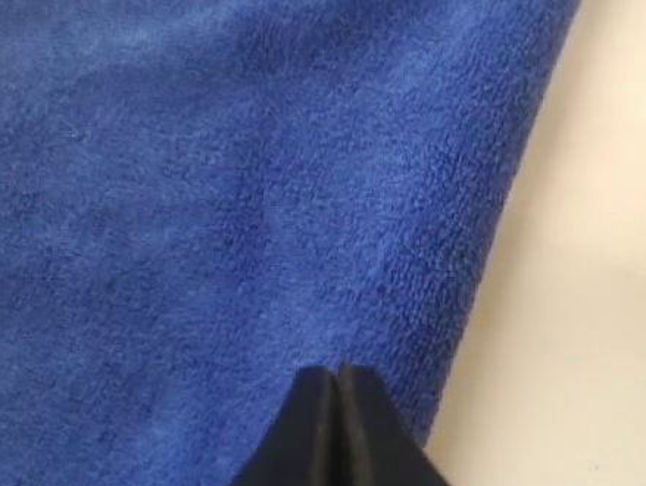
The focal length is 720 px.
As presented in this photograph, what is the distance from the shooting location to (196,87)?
0.15 meters

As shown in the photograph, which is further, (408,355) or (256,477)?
(408,355)

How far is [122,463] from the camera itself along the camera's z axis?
135 millimetres

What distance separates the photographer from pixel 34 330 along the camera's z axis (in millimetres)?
141

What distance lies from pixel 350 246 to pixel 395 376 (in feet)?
0.09

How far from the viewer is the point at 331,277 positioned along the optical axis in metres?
0.14

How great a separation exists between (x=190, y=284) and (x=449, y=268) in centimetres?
5.1

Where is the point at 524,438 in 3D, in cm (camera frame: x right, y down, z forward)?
(4.2, 4.1, 15.3)

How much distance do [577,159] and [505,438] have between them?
0.210 feet

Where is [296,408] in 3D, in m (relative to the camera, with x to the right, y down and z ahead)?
(-0.004, 0.023, 0.100)

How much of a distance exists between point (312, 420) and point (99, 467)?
0.06 meters

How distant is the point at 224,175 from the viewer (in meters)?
0.15

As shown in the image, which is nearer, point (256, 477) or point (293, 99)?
point (256, 477)

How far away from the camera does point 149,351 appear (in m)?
0.14

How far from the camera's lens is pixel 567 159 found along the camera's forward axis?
0.543ft

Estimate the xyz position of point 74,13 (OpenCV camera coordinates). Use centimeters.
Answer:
(-5.5, -5.1, 16.1)

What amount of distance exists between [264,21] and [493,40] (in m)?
0.05

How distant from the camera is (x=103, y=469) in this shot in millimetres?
135

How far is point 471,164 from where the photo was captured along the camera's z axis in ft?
0.46

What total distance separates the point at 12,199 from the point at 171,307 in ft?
0.13

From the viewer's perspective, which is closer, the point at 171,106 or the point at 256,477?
the point at 256,477
